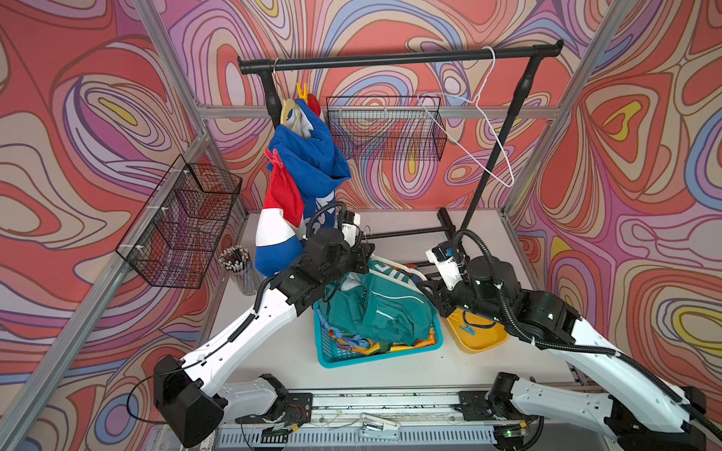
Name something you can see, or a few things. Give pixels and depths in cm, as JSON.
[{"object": "clear pencil cup", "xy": [234, 262], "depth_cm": 83.9}]
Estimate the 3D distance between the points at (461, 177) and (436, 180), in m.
0.104
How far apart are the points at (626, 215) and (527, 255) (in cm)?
44.9
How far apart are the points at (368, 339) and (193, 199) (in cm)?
63.6
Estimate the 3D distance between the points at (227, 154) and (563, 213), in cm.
119.7
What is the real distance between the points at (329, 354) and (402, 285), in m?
0.321
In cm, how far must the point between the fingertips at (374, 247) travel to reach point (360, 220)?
10.4
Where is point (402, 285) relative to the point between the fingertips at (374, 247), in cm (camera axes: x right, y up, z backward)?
6.8, -9.3, 2.7
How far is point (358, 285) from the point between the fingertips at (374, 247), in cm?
15.1
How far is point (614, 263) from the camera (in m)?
0.729
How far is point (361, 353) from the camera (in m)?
0.812
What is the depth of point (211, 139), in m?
0.963
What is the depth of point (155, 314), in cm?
75.1
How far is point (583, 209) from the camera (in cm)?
83.3
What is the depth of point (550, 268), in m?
0.989
